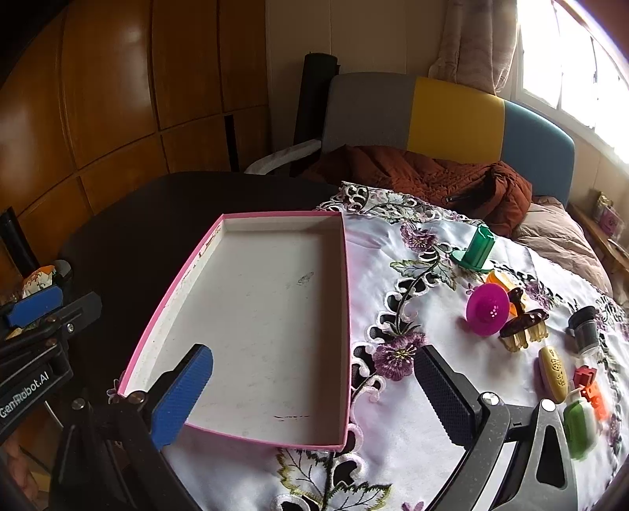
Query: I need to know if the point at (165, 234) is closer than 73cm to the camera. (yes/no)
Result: Yes
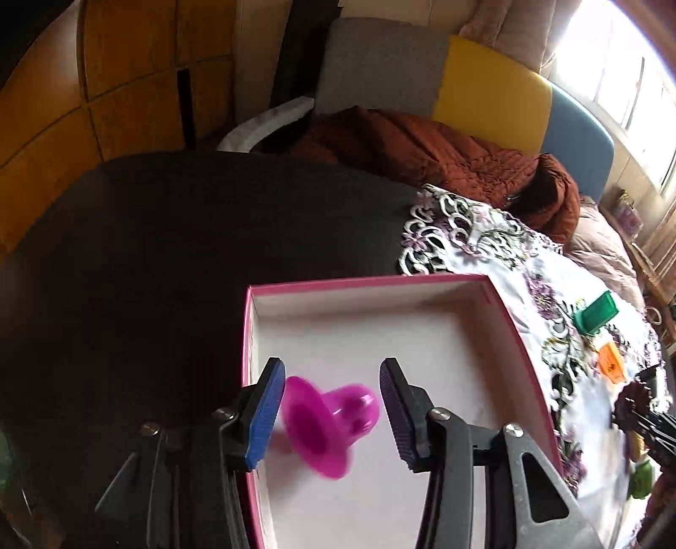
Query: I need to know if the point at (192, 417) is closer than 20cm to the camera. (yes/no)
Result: Yes
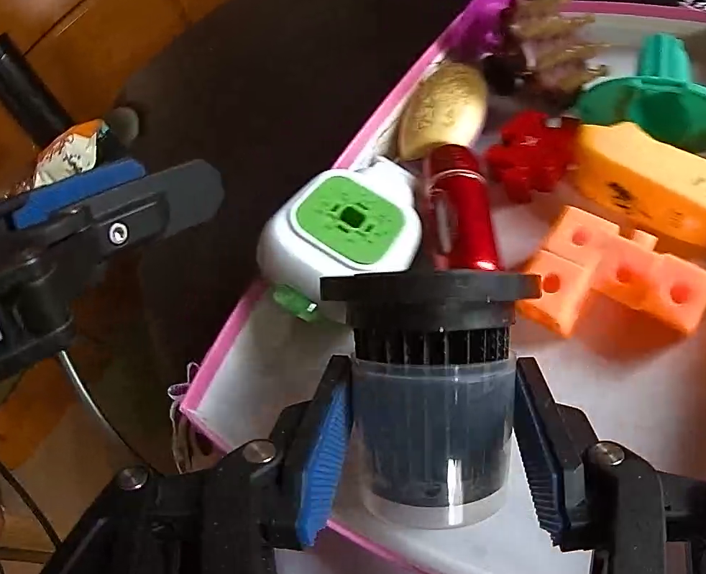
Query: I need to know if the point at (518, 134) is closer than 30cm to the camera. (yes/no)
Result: Yes
